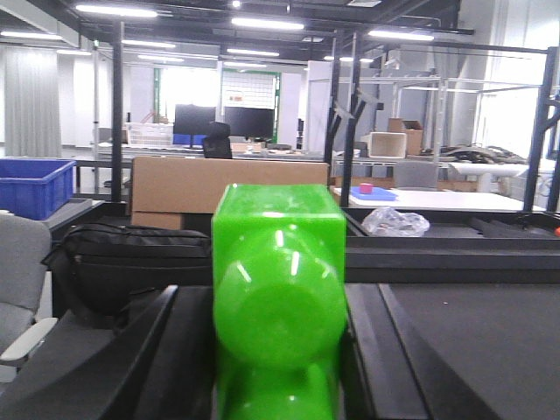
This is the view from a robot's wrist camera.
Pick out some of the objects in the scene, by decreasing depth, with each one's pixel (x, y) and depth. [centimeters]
1. clear plastic bag: [386, 220]; 176.0 cm
2. blue plastic crate: [29, 188]; 141.4 cm
3. gray office chair: [24, 243]; 114.4 cm
4. brown cardboard box: [156, 220]; 96.6 cm
5. brown cardboard box: [167, 184]; 96.2 cm
6. black bag: [96, 268]; 79.7 cm

